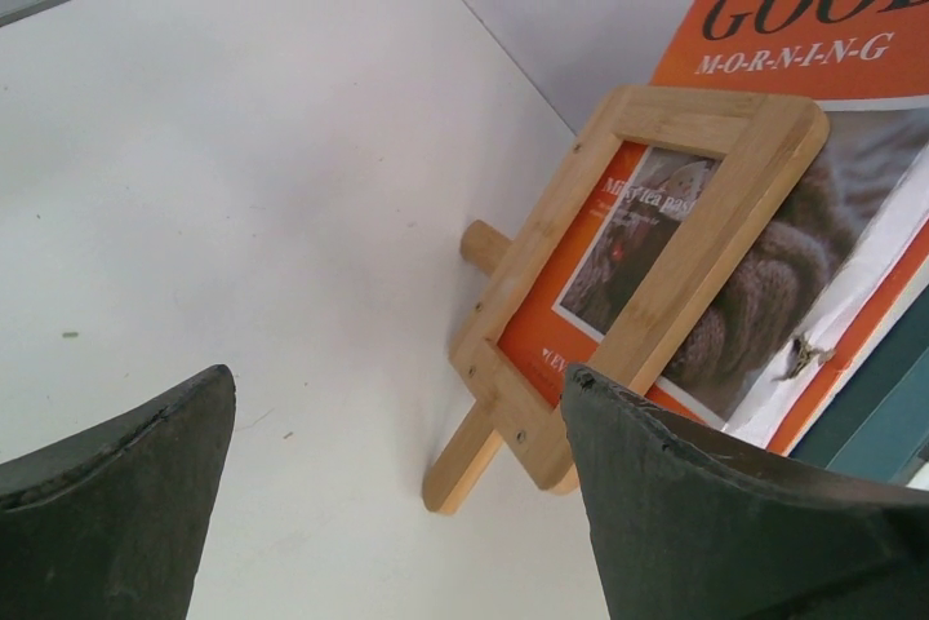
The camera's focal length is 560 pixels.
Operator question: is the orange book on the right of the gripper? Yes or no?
Yes.

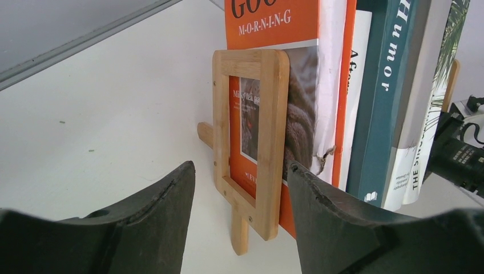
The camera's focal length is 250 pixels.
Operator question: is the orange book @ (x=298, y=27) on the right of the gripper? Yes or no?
Yes.

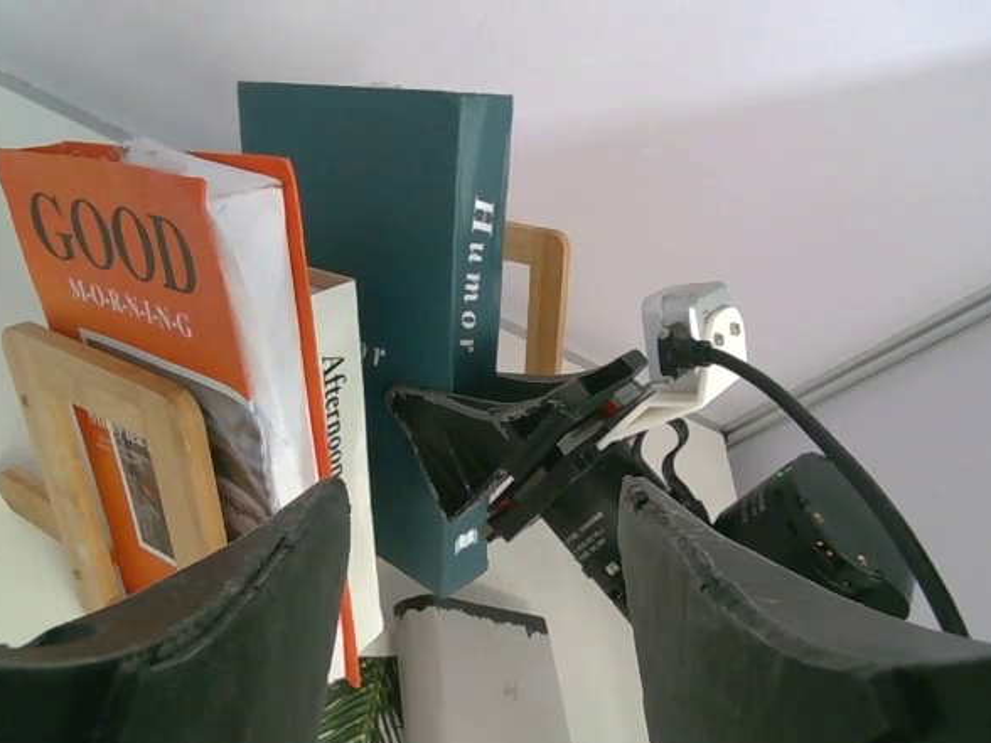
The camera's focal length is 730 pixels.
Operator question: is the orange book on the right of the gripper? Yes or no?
No.

